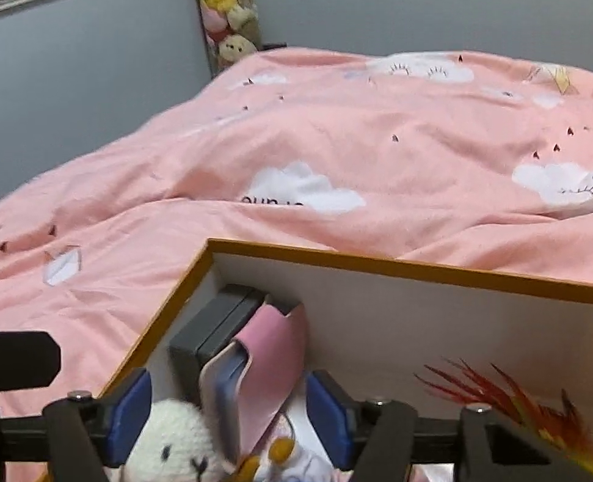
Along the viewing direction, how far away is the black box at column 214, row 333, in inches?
10.9 in
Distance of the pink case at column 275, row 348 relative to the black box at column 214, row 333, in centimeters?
3.9 cm
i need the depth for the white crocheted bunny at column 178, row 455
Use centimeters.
21.5 cm
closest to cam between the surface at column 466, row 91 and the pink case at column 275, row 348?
the pink case at column 275, row 348
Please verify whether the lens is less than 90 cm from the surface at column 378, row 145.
yes
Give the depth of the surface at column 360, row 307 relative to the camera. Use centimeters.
28.6 cm
